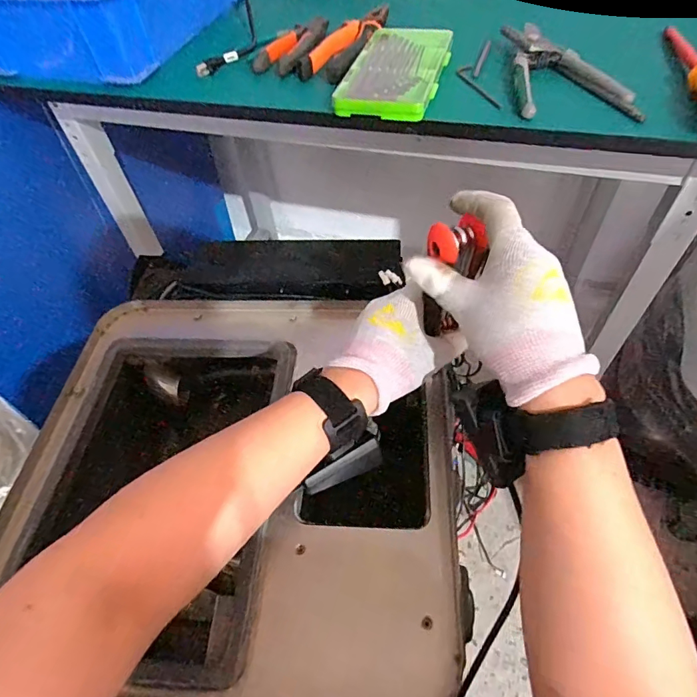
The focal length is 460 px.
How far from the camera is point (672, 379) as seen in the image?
0.878m

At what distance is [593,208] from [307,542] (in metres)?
1.004

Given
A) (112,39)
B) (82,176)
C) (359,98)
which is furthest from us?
(82,176)

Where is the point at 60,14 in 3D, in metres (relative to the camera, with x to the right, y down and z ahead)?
(-0.327, -0.380, 0.526)

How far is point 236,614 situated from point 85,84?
63.2cm

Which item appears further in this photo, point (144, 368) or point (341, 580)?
point (144, 368)

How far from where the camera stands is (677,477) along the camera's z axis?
0.866m

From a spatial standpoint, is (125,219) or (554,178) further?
(554,178)

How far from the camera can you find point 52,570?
0.239 m

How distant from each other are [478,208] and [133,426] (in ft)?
1.285

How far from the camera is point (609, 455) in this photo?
0.261m

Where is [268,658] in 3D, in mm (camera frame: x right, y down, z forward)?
(-57, 220, 325)

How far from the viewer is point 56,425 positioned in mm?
447

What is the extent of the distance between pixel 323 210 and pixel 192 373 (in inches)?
40.80

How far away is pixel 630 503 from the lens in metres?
0.263

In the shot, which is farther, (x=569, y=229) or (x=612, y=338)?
(x=569, y=229)

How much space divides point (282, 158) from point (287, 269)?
2.820 feet

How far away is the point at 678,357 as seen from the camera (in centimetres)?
87.5

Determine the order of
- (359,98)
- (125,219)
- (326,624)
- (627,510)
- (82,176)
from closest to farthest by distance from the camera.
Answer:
(627,510) → (326,624) → (359,98) → (82,176) → (125,219)

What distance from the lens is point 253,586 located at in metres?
0.351

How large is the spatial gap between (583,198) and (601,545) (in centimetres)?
99.9

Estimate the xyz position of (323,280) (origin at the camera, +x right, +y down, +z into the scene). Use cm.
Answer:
(-3.0, -8.3, 56.6)

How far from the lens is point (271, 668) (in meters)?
0.322
